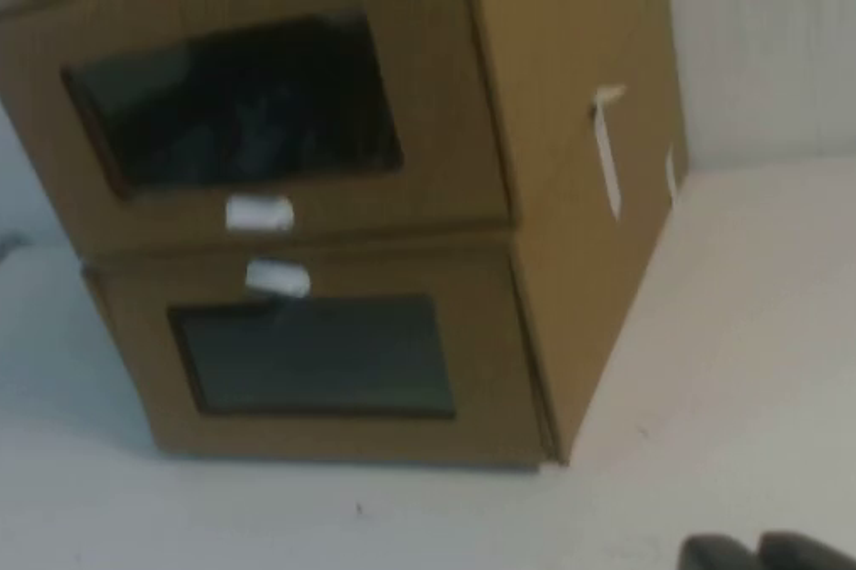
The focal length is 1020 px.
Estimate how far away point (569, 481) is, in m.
0.546
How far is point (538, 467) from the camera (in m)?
0.563
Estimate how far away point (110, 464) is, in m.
0.695
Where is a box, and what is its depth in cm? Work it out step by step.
Location: (161, 114)
Edges: (17, 130), (576, 130)
Apparent size = 576 - 17 = 559 px
Real size ≈ 30.1 cm
Distance from the camera = focal length * real size / apparent size = 1020 * 30.1 / 559 = 54.9 cm
